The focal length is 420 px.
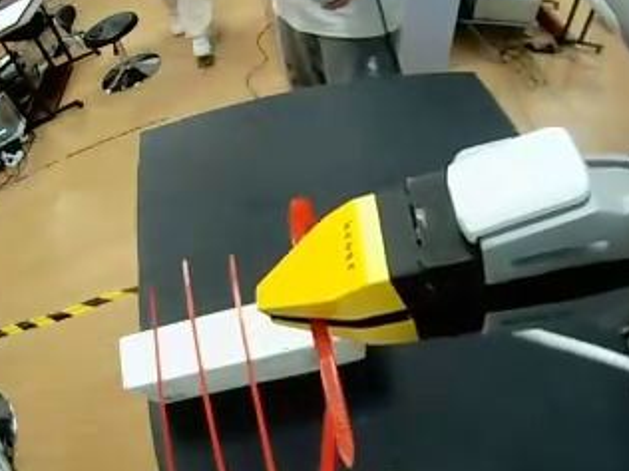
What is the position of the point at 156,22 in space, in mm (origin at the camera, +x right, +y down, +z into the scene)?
(-1079, -1547, 2543)

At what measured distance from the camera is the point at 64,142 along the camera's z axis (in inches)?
78.57

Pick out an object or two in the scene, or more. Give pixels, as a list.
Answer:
- red tape (327,418)

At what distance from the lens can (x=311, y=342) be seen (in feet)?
1.382

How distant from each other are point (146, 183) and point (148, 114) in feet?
4.937

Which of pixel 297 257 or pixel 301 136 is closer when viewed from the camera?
pixel 297 257

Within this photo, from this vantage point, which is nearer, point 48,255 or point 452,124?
point 452,124

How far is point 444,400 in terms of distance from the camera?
1.581ft

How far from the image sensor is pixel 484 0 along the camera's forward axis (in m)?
1.945

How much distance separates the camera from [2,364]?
1366mm

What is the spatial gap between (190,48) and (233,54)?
1.061ft

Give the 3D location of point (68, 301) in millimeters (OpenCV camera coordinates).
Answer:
(-990, 213, 1480)

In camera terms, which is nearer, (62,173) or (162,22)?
(62,173)

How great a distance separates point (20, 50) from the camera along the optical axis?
8.260ft

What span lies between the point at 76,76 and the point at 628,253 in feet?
9.850

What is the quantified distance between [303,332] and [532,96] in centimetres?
203.7

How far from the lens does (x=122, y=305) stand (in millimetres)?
1446

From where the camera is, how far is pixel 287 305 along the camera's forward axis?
11.6 centimetres
